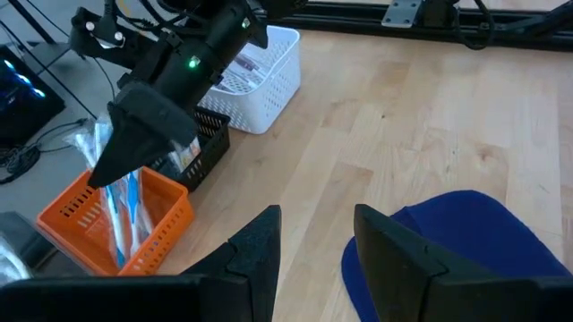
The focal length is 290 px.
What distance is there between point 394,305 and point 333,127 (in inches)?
13.67

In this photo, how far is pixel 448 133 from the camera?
0.368 m

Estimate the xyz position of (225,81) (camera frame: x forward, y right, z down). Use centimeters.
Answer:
(43.8, -9.6, -12.4)

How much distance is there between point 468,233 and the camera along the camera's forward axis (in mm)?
292

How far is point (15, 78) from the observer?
6.164ft

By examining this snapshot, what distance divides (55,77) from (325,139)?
2877 millimetres

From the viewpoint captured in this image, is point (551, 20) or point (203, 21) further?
point (551, 20)

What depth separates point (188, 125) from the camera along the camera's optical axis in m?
0.203

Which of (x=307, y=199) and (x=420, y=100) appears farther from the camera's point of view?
(x=420, y=100)

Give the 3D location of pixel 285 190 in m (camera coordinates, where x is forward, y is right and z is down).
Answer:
(0.360, -0.005, 0.033)

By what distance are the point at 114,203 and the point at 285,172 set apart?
0.202 meters

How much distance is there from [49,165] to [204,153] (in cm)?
194.5

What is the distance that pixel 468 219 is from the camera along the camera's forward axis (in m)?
0.300

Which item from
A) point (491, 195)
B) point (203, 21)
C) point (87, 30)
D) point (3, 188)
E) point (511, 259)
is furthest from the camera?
point (3, 188)

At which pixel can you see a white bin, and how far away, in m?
(255, 66), 0.462 m

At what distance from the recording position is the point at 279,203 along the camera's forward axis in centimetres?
35.1

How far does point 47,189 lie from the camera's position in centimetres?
163.8

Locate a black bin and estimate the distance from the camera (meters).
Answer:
[199, 149], 0.372 meters

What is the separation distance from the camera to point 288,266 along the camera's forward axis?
0.998 ft
